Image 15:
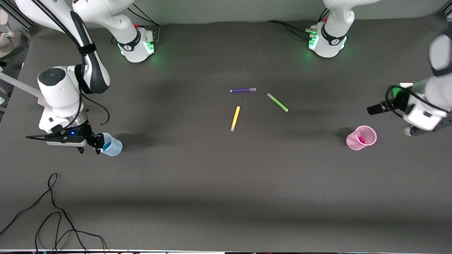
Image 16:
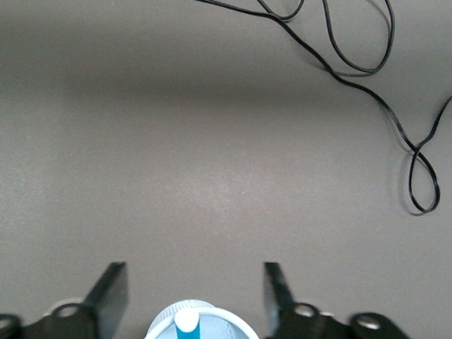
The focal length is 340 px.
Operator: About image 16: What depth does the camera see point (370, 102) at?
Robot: 41.2 centimeters
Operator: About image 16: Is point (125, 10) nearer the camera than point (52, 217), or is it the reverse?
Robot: point (52, 217)
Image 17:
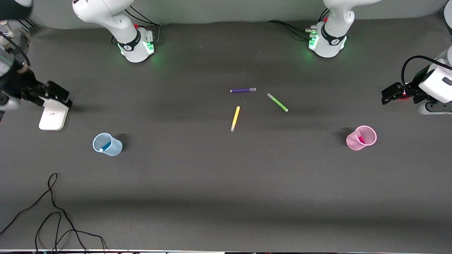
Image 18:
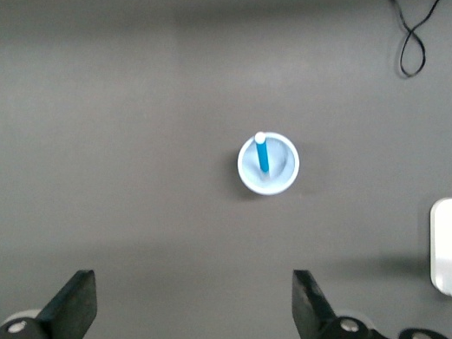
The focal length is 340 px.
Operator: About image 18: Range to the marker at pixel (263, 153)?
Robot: 50.9 centimeters
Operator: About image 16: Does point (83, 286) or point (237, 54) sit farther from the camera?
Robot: point (237, 54)
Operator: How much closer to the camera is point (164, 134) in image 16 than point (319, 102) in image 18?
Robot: 23.6 centimeters
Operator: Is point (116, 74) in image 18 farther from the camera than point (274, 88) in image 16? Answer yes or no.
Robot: yes
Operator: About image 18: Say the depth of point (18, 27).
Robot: 57.7 centimeters
